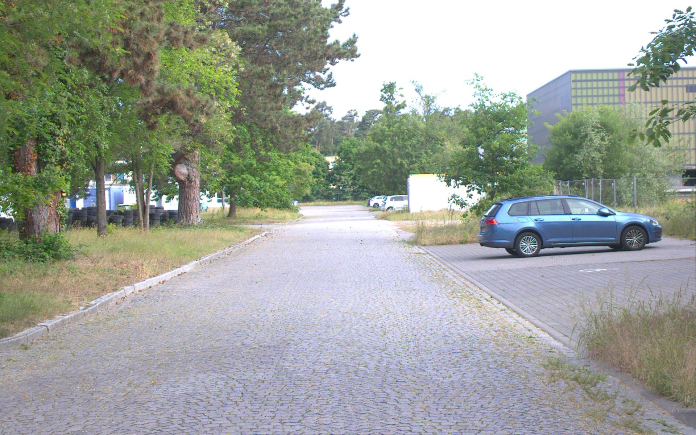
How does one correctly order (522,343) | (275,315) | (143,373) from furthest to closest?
(275,315) > (522,343) > (143,373)

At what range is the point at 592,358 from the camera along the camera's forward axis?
11679 millimetres

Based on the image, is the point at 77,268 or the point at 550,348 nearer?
the point at 550,348

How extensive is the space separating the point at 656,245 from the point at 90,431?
84.6 ft

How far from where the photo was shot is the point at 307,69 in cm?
4637

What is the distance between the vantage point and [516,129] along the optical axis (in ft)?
138

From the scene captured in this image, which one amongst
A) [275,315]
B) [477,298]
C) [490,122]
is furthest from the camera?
[490,122]

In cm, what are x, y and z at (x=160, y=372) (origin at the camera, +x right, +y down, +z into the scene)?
(-169, 145, 1134)

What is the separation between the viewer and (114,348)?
13.6 meters

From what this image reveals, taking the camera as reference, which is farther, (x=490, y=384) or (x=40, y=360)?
(x=40, y=360)

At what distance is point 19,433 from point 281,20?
1518 inches

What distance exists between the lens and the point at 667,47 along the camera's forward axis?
10.0 meters

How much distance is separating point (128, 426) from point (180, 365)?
3.18 m

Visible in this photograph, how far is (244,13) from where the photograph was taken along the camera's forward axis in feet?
150

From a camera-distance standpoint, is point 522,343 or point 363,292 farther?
point 363,292

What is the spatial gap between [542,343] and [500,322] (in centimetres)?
230

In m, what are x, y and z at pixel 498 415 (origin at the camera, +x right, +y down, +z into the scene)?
(1.08, 1.42, 8.79)

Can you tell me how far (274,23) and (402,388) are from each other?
37.6 meters

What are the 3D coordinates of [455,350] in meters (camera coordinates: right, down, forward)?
(1.13, 1.40, 12.77)

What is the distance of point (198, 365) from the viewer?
38.5 feet

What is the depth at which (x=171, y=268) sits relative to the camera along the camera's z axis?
26.4m

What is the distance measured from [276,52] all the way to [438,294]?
1086 inches

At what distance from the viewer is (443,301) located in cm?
1879
